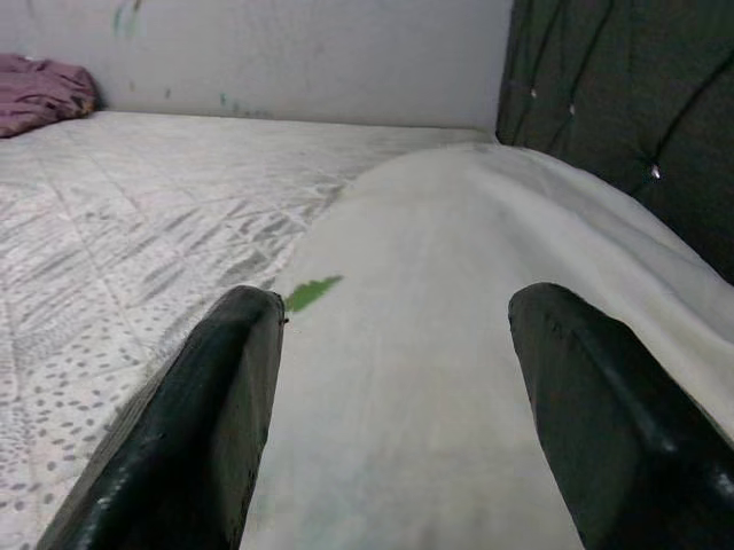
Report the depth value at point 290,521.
17.5 centimetres.
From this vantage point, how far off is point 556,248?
25.9 centimetres.
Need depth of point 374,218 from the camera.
34.1 centimetres.
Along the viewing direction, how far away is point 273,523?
17.7 centimetres.
